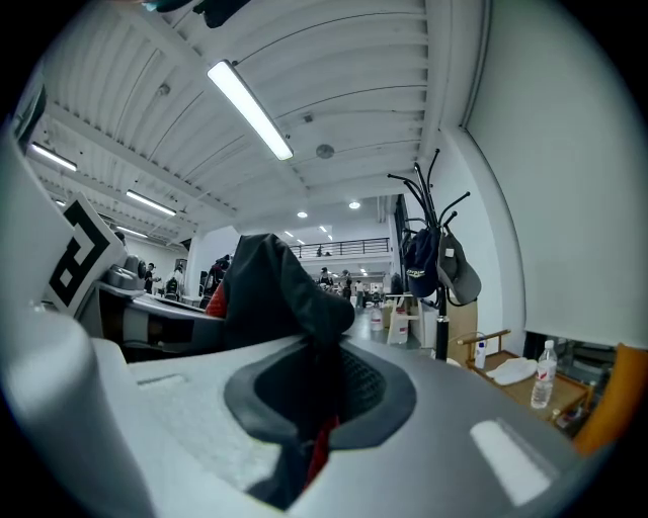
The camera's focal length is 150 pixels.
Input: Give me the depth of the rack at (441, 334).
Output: Around 0.48 m
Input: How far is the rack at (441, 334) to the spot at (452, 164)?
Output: Around 1.57 m
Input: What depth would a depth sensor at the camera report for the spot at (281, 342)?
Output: Around 0.08 m
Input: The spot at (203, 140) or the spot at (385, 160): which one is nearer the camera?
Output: The spot at (203, 140)
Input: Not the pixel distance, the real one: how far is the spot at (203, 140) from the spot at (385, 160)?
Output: Around 2.50 m
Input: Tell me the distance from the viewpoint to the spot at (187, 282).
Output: Around 3.22 m
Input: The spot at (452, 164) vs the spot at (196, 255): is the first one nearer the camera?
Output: Yes
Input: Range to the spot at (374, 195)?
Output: Around 2.38 m
